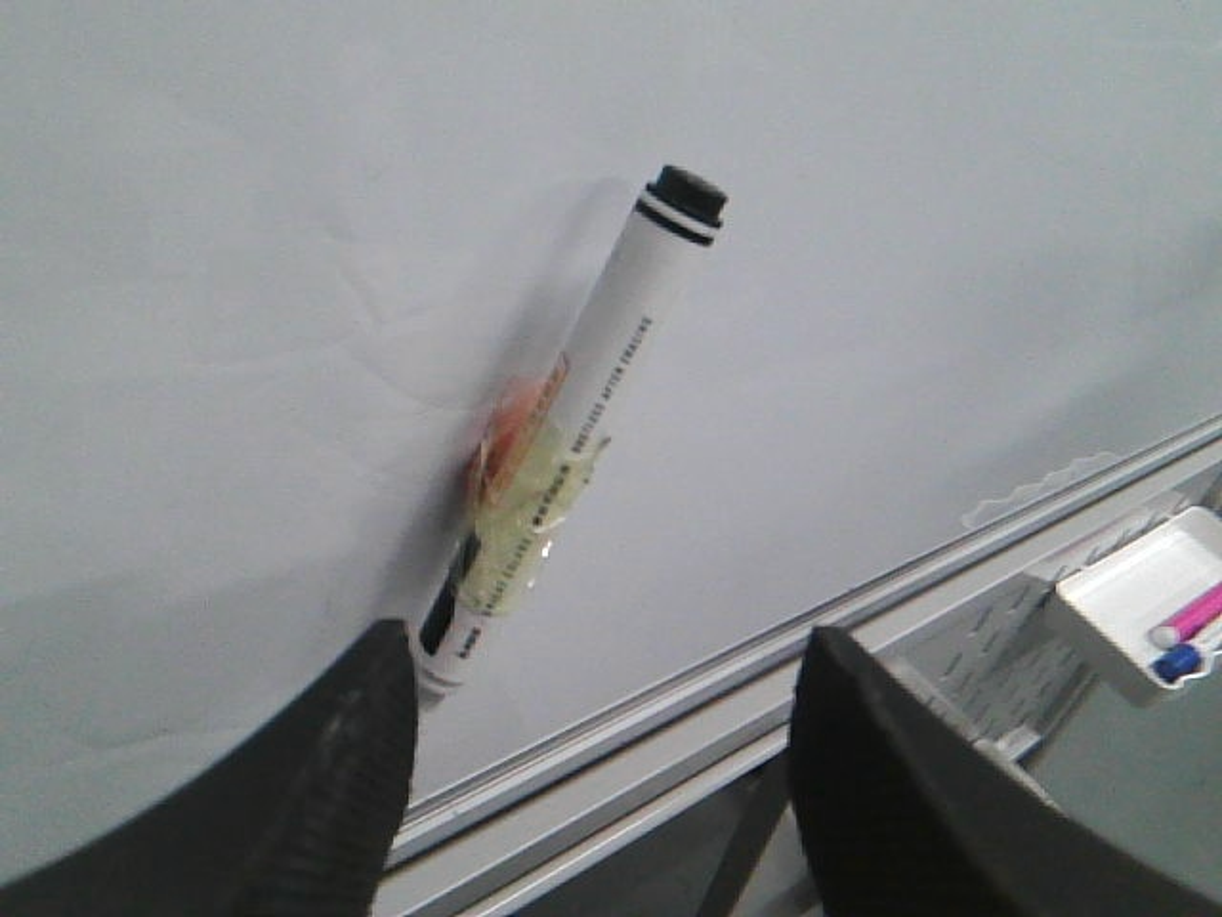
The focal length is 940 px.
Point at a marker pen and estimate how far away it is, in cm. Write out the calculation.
Pixel: (545, 438)
Edges: (503, 400), (598, 450)
Size in the image = √((598 - 503)² + (450 - 400)²) = 107 px
Actual size ≈ 2.3 cm
Depth = focal length × actual size / size in the image = 940 × 2.3 / 107 = 20.2 cm
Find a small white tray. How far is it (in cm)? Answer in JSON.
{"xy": [1104, 610], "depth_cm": 52.5}
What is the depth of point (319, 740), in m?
0.083
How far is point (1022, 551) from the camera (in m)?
0.464
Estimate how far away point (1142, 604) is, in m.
0.537
